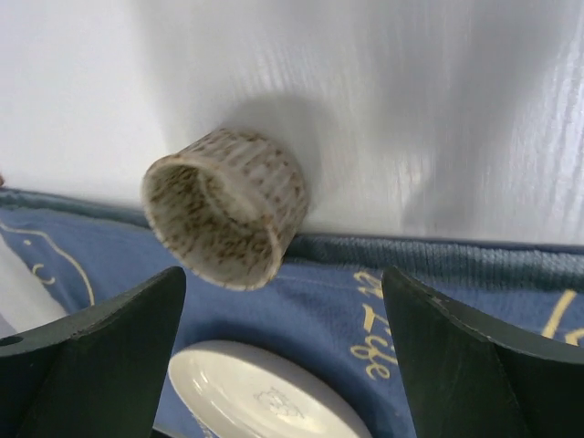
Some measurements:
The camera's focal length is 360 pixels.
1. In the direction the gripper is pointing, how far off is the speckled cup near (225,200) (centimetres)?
5.1cm
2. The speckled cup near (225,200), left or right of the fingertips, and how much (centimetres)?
left by 3.1cm
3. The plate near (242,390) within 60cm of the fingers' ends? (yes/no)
yes
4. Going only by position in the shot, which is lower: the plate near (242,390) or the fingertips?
the plate near (242,390)
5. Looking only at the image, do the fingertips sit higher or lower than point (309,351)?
higher
